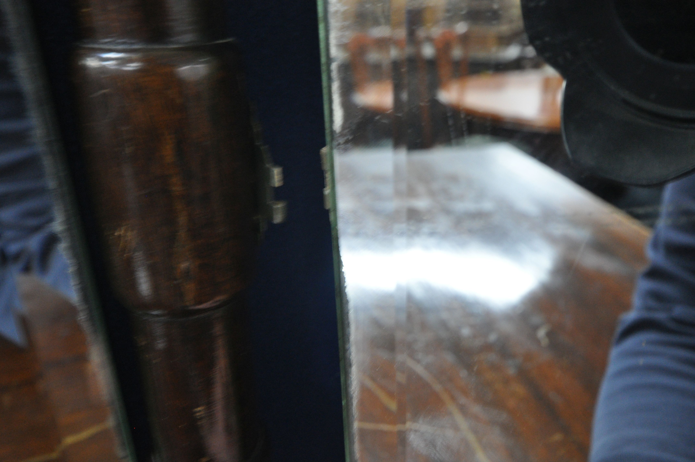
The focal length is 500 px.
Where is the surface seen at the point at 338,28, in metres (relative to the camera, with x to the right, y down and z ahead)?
(-0.01, -0.11, 0.28)

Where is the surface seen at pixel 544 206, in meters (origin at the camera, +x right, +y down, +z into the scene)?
(0.63, -0.08, 1.59)

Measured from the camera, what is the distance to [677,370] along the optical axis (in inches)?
25.5

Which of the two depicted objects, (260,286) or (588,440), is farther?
(588,440)

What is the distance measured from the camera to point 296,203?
1.25 feet

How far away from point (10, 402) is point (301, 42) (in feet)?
1.04

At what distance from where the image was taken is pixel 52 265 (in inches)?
11.0

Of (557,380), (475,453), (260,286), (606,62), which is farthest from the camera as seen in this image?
(557,380)

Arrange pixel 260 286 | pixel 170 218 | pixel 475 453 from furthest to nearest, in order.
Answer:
pixel 475 453, pixel 260 286, pixel 170 218

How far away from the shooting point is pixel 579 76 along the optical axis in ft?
1.07

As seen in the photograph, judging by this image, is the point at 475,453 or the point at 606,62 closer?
the point at 606,62

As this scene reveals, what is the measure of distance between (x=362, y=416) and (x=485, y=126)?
85cm

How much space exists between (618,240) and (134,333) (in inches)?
59.2

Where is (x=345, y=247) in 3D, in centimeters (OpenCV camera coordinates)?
(0, 1, 33)

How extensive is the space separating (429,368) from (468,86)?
1.72 feet

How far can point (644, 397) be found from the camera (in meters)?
0.64

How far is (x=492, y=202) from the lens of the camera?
5.50 feet

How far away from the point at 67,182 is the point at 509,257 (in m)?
1.32

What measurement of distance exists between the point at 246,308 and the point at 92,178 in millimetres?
106

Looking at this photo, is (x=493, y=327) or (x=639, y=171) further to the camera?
(x=493, y=327)

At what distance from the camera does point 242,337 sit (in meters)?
0.27

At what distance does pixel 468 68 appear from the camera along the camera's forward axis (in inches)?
37.6

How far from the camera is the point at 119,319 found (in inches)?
12.5
